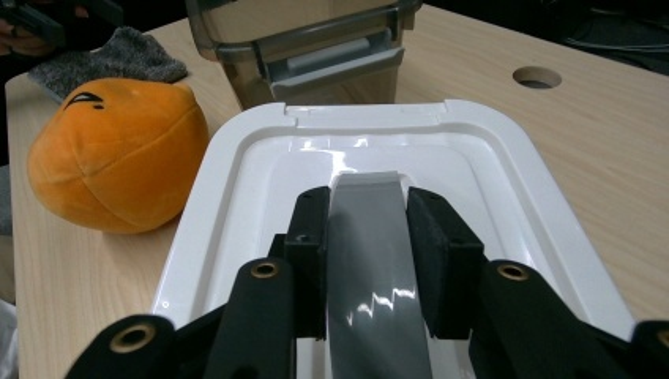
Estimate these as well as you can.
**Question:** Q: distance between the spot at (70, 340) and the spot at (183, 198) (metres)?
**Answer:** 0.119 metres

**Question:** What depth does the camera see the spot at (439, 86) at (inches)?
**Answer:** 15.3 inches

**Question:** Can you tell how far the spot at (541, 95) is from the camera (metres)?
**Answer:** 0.356 metres

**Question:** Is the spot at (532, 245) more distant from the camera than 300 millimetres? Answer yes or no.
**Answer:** No

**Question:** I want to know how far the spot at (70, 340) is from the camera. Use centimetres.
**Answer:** 22.9 centimetres

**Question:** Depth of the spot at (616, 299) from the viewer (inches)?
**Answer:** 4.0 inches

